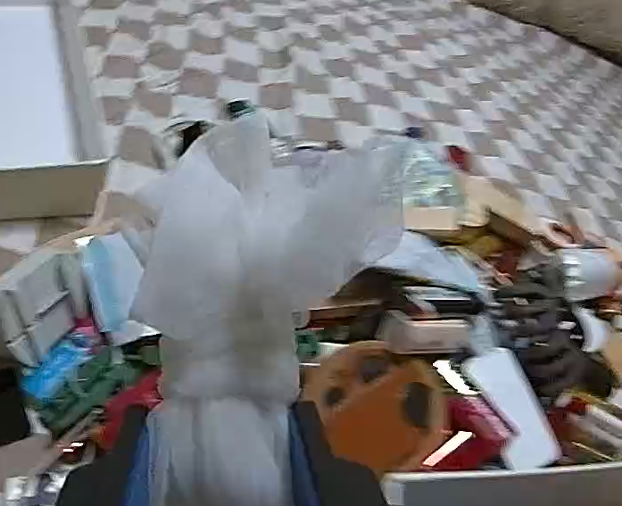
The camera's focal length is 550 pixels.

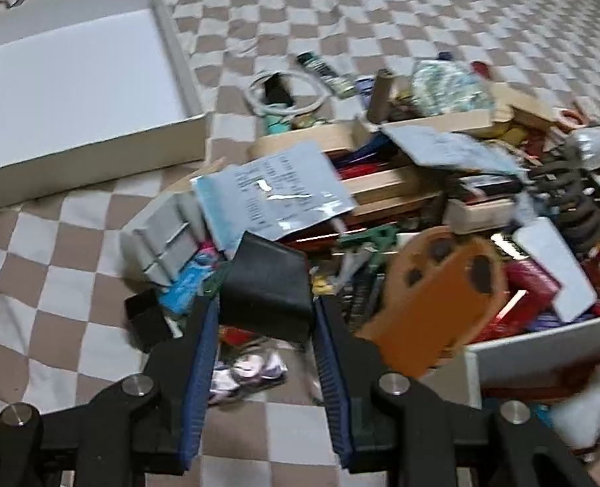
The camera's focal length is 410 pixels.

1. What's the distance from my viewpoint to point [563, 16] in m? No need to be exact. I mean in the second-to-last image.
0.91 m
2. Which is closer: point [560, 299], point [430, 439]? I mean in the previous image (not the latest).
point [430, 439]
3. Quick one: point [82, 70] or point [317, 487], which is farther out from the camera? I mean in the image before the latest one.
point [82, 70]
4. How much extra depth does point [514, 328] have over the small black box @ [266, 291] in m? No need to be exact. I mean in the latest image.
0.13 m
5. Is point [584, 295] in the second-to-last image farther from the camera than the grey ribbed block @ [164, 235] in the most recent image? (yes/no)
yes
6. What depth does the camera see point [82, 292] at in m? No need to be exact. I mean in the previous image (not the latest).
0.28 m
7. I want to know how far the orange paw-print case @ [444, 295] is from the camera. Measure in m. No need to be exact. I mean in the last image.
0.25 m
